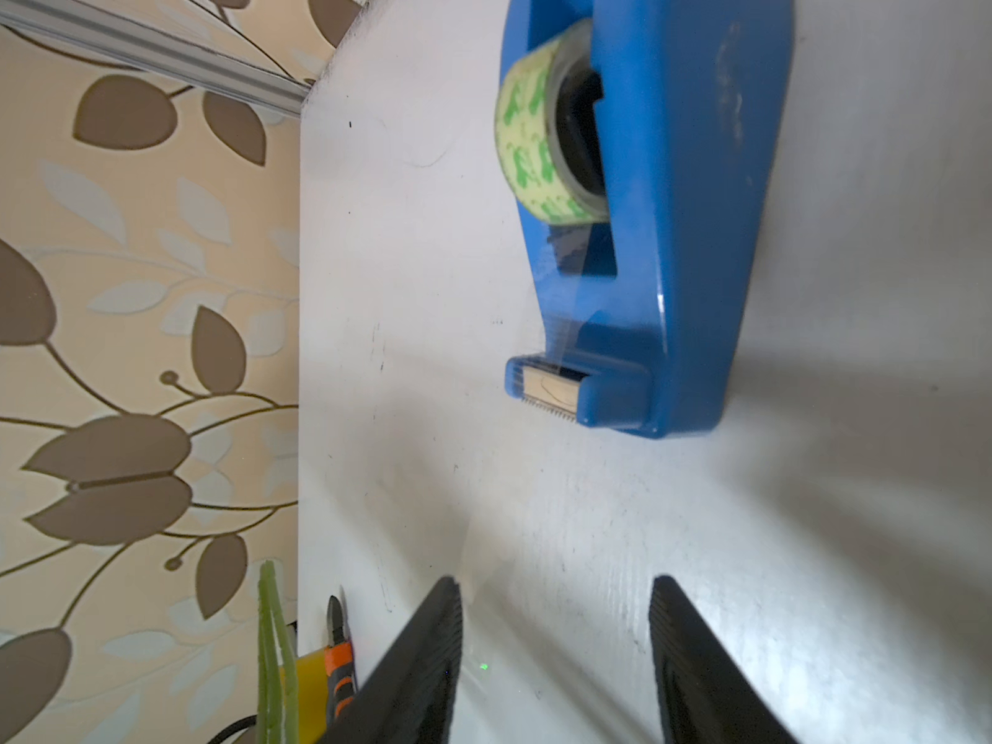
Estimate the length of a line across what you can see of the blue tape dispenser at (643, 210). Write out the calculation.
Real size ≈ 6.0 cm
Endpoints: (518, 199), (760, 222)
Size in the image = √((760 − 518)² + (222 − 199)²) = 243 px
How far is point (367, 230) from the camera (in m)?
0.335
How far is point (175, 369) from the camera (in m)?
0.552
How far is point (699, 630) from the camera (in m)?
0.076
